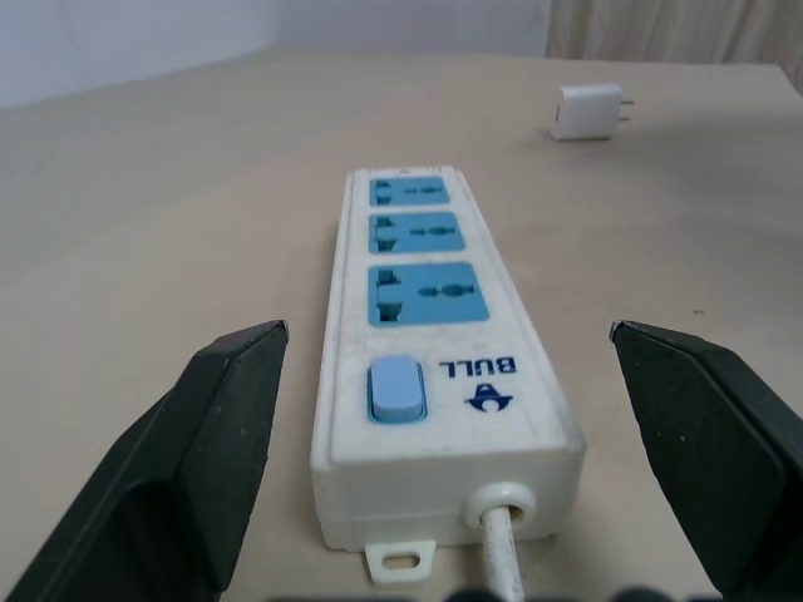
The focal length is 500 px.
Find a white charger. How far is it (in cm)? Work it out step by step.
Position in the image: (590, 109)
Endpoints: (592, 84), (592, 138)
Apparent size = 138 - 84 = 54 px
True size: about 3.6 cm
Depth = focal length * true size / apparent size = 500 * 3.6 / 54 = 33.3 cm
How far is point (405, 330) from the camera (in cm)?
12.7
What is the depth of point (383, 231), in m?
0.18
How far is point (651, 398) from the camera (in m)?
0.09
